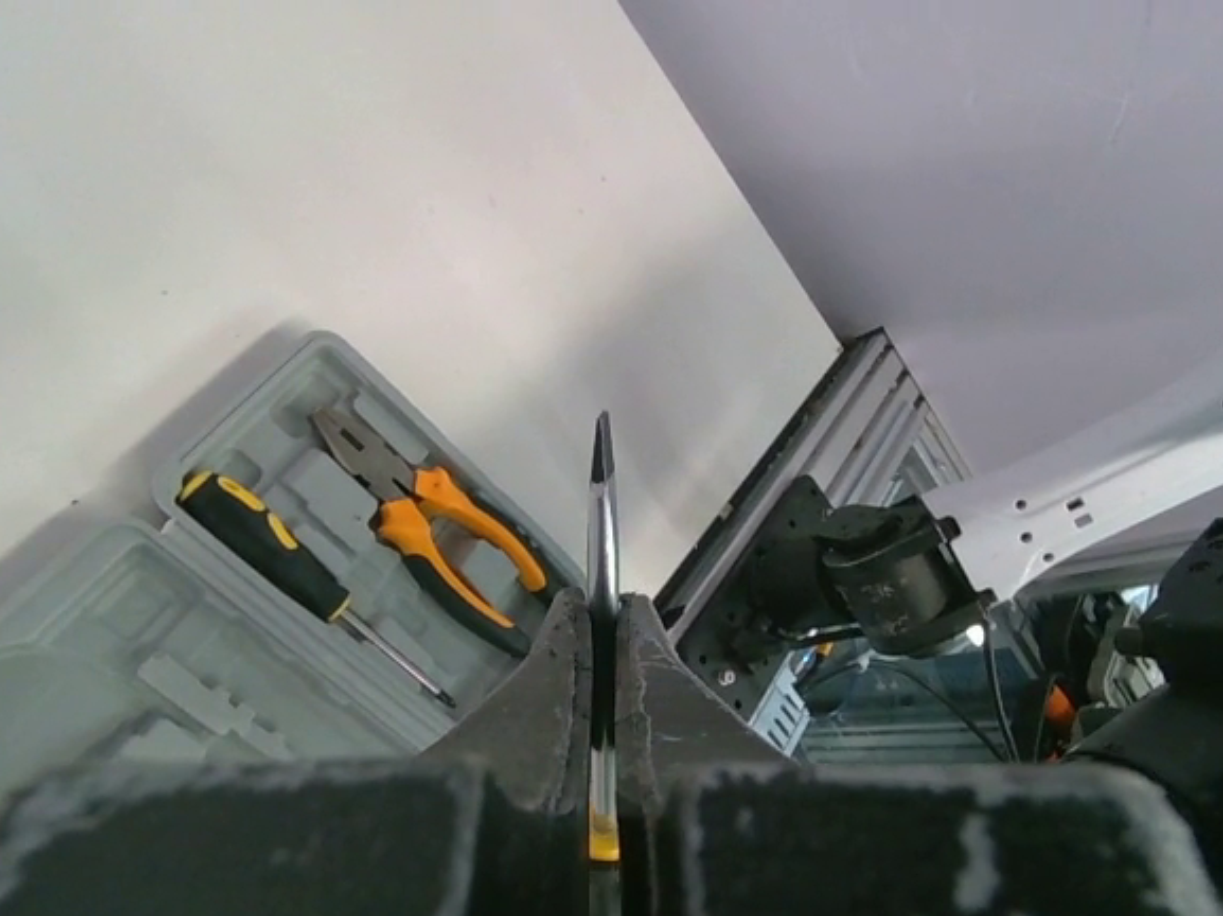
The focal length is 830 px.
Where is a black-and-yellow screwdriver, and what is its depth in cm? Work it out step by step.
Pixel: (234, 514)
Edge pixels: (190, 477), (455, 701)
Size in pixels = √((455 - 190)² + (701 - 477)²) = 347 px
True size ≈ 15.8 cm
Distance from the camera = focal length · true size / size in pixels = 830 · 15.8 / 347 = 37.8 cm
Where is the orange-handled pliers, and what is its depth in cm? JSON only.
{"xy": [412, 492], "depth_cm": 40.9}
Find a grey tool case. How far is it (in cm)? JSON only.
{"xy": [149, 647], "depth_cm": 33.5}
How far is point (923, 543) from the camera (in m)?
0.452
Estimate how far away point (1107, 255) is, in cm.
62.8
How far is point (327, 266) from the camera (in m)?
0.433
